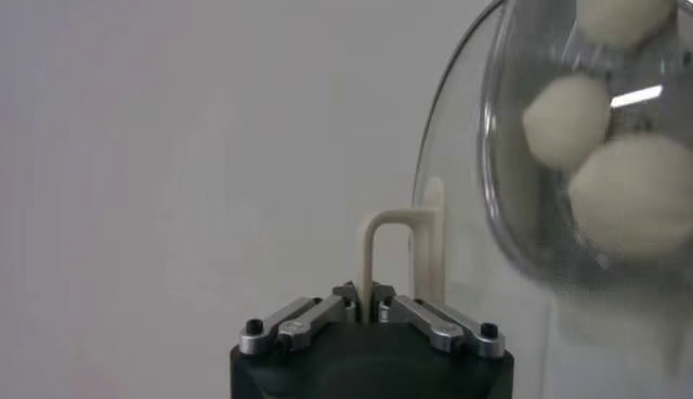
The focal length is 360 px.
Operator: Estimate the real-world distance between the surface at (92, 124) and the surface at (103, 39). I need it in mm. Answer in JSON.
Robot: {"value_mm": 142}
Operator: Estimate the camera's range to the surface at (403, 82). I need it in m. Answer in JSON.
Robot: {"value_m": 0.579}
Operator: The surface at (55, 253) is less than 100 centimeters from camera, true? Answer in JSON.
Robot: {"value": true}
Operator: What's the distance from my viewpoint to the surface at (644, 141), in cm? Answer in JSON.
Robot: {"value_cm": 21.6}
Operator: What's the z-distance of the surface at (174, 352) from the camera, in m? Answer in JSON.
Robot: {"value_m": 0.566}
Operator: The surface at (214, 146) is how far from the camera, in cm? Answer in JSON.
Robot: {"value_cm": 57.9}
